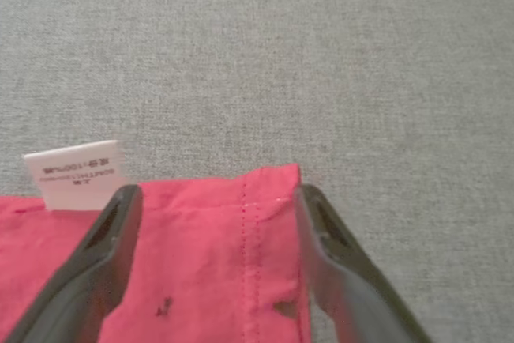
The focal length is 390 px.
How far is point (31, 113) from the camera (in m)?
0.159
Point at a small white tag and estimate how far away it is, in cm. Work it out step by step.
Position in the image: (77, 177)
Opposite edges: (37, 186), (121, 172)
Size in the image = √((121 - 37)² + (186 - 172)²) = 85 px
Real size ≈ 2.9 cm
Depth = focal length × real size / size in the image = 390 × 2.9 / 85 = 13.3 cm
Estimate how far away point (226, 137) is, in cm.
15.2
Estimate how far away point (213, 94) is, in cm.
16.1
